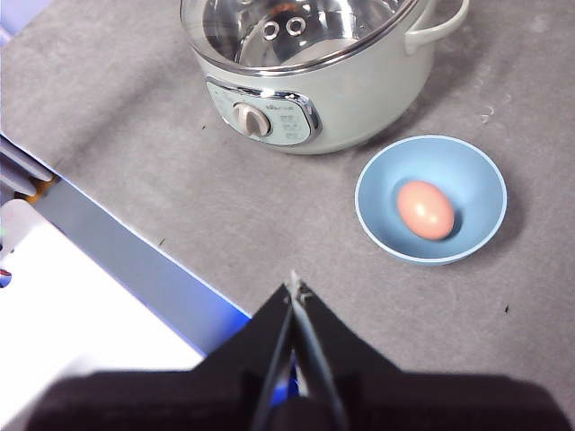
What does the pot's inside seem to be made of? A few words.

Shiny metal, likely steel.

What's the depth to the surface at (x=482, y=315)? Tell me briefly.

Approximately 33.9 cm.

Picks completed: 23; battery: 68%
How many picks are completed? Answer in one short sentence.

23 picks are completed.

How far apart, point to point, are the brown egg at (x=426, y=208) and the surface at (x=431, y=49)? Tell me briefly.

approx 15.7 cm

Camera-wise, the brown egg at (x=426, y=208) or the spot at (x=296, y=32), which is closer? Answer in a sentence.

The brown egg is closer to the camera.

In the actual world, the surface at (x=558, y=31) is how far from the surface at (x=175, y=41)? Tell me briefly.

About 49.6 cm, straight-line.

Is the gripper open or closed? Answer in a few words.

It looks closed.

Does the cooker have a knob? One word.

Yes

